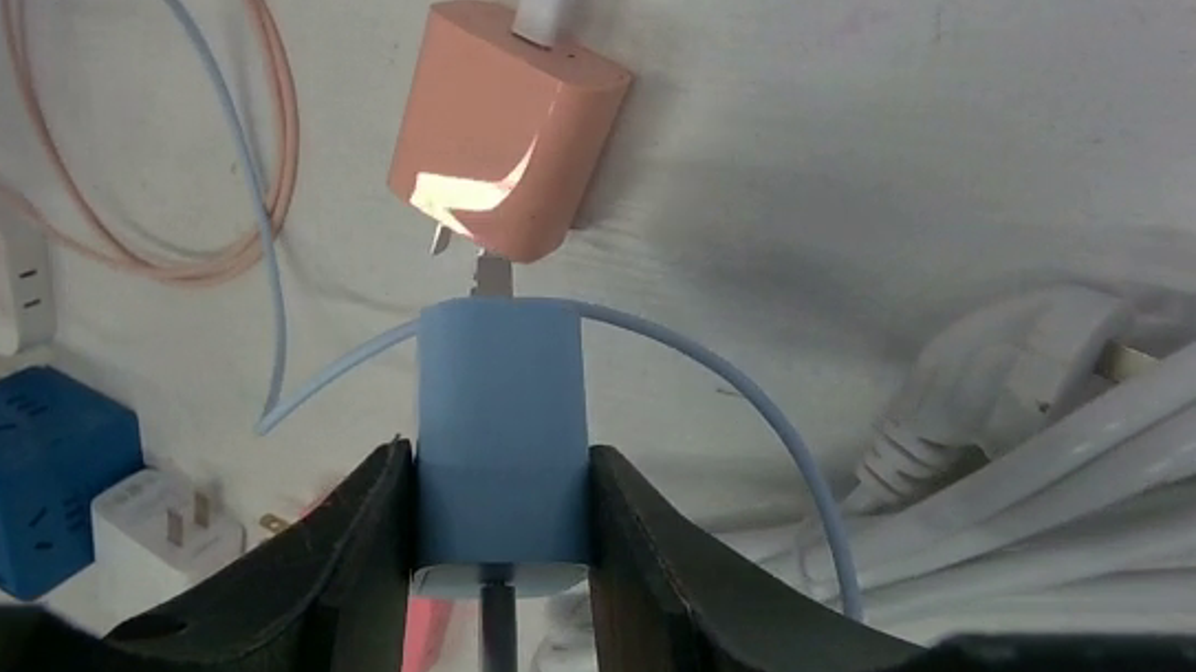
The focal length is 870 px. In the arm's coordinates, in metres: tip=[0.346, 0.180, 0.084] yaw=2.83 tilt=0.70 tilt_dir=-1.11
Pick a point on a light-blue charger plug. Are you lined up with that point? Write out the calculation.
Light-blue charger plug: pixel (496, 417)
Spot straight below the gripper: (500, 466)
Gap right in the image ≈ 0.005 m
Gap up in the image ≈ 0.014 m
Image right, in the arm's axes = (cos(yaw), sin(yaw)) = (cos(2.83), sin(2.83)) = (-0.952, 0.307)
Image up, in the arm's axes = (-sin(yaw), cos(yaw)) = (-0.307, -0.952)
Move = gap right × image right + gap up × image up = 0.005 × (-0.952, 0.307) + 0.014 × (-0.307, -0.952) = (-0.009, -0.012) m
Goal = tip + move = (0.346, 0.180) + (-0.009, -0.012) = (0.337, 0.168) m
Distance to move = √((-0.009)² + (-0.012)²) = 0.015 m
Lined up (within 0.02 m)? 0.015 < 0.02, so yes
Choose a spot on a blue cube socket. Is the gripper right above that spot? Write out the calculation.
Blue cube socket: pixel (9, 483)
Spot straight below the gripper: (500, 466)
Gap right in the image ≈ -0.212 m
Gap up in the image ≈ -0.080 m
Image right, in the arm's axes = (cos(yaw), sin(yaw)) = (cos(2.83), sin(2.83)) = (-0.952, 0.307)
Image up, in the arm's axes = (-sin(yaw), cos(yaw)) = (-0.307, -0.952)
Move = gap right × image right + gap up × image up = -0.212 × (-0.952, 0.307) + (-0.080) × (-0.307, -0.952) = (0.226, 0.011) m
Goal = tip + move = (0.346, 0.180) + (0.226, 0.011) = (0.572, 0.191) m
Distance to move = √(0.226² + 0.011²) = 0.226 m
Lined up (within 0.02 m)? 0.226 ≥ 0.02, so no
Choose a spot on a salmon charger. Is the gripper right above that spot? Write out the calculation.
Salmon charger: pixel (512, 128)
Spot straight below the gripper: (500, 466)
Gap right in the image ≈ -0.022 m
Gap up in the image ≈ 0.050 m
Image right, in the arm's axes = (cos(yaw), sin(yaw)) = (cos(2.83), sin(2.83)) = (-0.952, 0.307)
Image up, in the arm's axes = (-sin(yaw), cos(yaw)) = (-0.307, -0.952)
Move = gap right × image right + gap up × image up = -0.022 × (-0.952, 0.307) + 0.050 × (-0.307, -0.952) = (0.006, -0.054) m
Goal = tip + move = (0.346, 0.180) + (0.006, -0.054) = (0.352, 0.126) m
Distance to move = √(0.006² + (-0.054)²) = 0.054 m
Lined up (within 0.02 m)? 0.054 ≥ 0.02, so no
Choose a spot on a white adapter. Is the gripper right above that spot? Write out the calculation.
White adapter: pixel (172, 521)
Spot straight below the gripper: (500, 466)
Gap right in the image ≈ -0.175 m
Gap up in the image ≈ -0.102 m
Image right, in the arm's axes = (cos(yaw), sin(yaw)) = (cos(2.83), sin(2.83)) = (-0.952, 0.307)
Image up, in the arm's axes = (-sin(yaw), cos(yaw)) = (-0.307, -0.952)
Move = gap right × image right + gap up × image up = -0.175 × (-0.952, 0.307) + (-0.102) × (-0.307, -0.952) = (0.198, 0.043) m
Goal = tip + move = (0.346, 0.180) + (0.198, 0.043) = (0.544, 0.223) m
Distance to move = √(0.198² + 0.043²) = 0.203 m
Lined up (within 0.02 m)? 0.203 ≥ 0.02, so no
